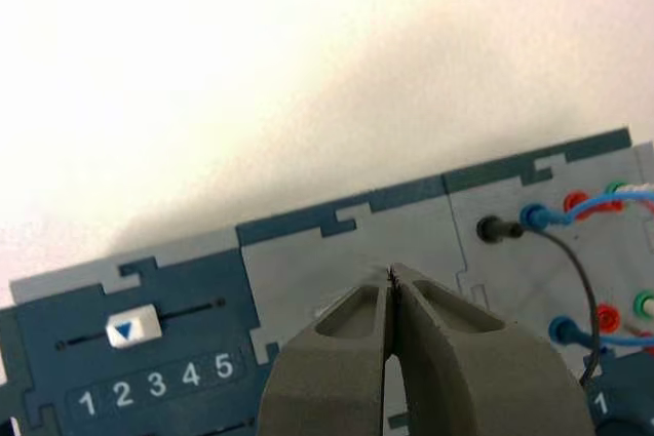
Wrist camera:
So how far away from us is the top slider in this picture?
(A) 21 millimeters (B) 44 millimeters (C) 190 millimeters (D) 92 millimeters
(C) 190 millimeters
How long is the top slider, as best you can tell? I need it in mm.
22 millimeters.
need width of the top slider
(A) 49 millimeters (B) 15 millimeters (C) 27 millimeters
(B) 15 millimeters
